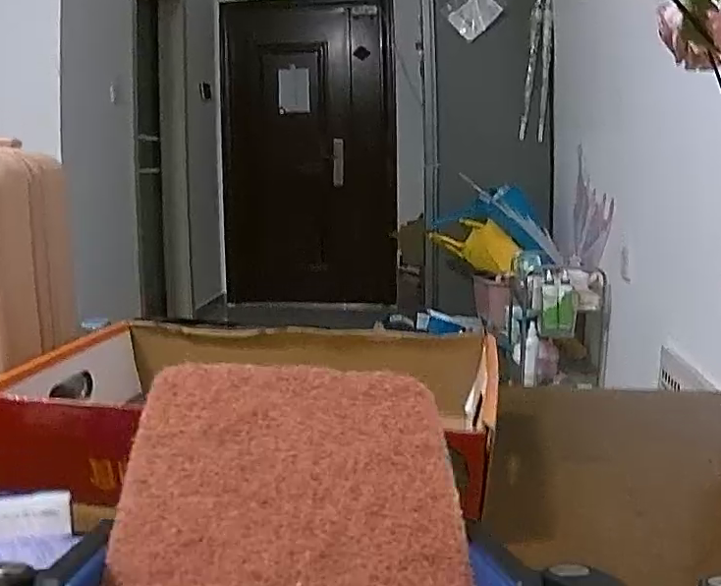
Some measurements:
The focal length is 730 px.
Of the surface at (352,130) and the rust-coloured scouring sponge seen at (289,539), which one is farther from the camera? The surface at (352,130)
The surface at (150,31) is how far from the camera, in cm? 394.1 cm
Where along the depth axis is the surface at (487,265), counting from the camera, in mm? 2695 mm
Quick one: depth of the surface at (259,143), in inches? 192.2 in
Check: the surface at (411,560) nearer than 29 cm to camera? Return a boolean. True
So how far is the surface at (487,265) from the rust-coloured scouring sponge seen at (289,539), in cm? 262.4 cm
